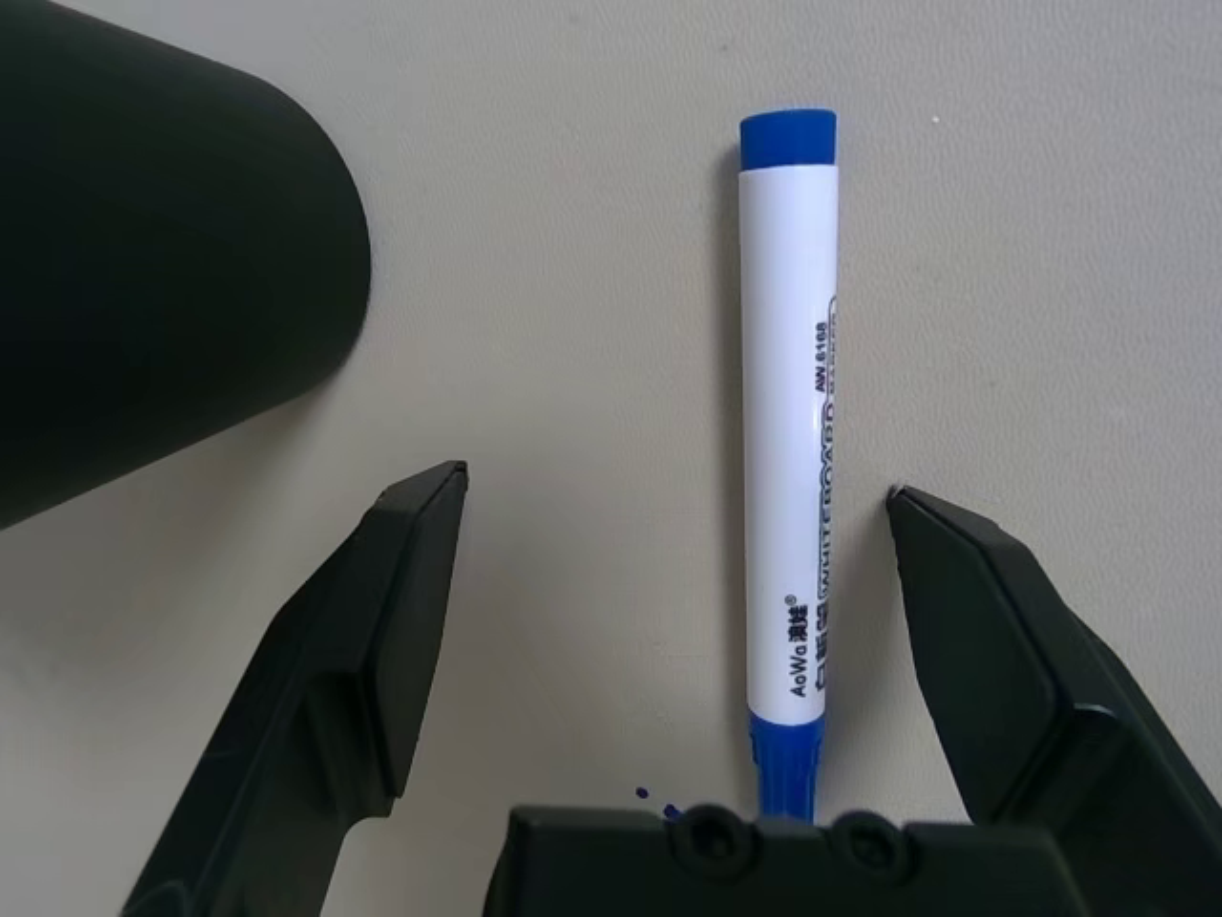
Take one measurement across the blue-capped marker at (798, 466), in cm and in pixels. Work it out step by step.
Physical size ≈ 1.4 cm
Edges: (743, 466), (831, 466)
Size in pixels = 831 - 743 = 88 px
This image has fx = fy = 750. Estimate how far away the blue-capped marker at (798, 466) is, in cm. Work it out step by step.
Distance from the camera = focal length * physical size / size in pixels = 750 * 1.4 / 88 = 11.9 cm
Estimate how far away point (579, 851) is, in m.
0.057
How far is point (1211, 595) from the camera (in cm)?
11.9
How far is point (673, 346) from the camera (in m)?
0.128
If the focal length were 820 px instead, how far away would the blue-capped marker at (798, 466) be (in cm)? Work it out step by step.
Distance from the camera = focal length * physical size / size in pixels = 820 * 1.4 / 88 = 13.0 cm
